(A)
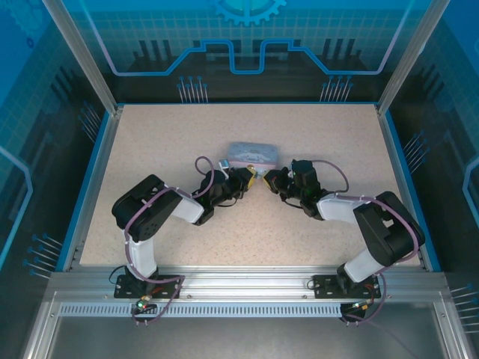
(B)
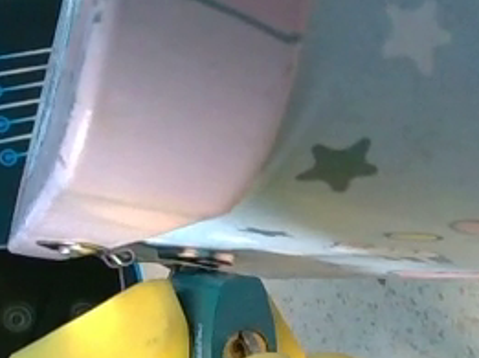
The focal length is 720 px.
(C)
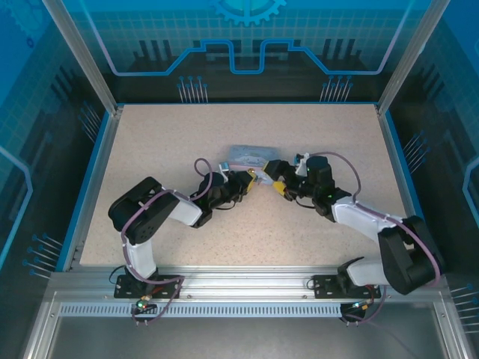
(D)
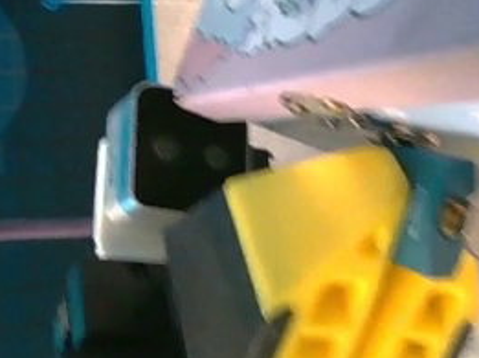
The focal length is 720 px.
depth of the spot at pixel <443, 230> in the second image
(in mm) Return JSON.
{"answer_mm": 74}
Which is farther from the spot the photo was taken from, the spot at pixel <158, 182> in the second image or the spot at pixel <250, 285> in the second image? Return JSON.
{"answer": "spot at pixel <250, 285> in the second image"}
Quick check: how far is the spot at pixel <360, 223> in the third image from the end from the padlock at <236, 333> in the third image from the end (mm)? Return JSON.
{"answer_mm": 51}
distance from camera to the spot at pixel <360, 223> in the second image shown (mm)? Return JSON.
{"answer_mm": 73}
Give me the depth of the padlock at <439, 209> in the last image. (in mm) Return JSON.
{"answer_mm": 140}
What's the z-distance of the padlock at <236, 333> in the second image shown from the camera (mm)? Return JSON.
{"answer_mm": 118}
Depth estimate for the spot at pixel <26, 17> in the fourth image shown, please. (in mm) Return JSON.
{"answer_mm": 758}
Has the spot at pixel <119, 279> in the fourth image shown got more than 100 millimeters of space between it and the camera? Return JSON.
{"answer": true}
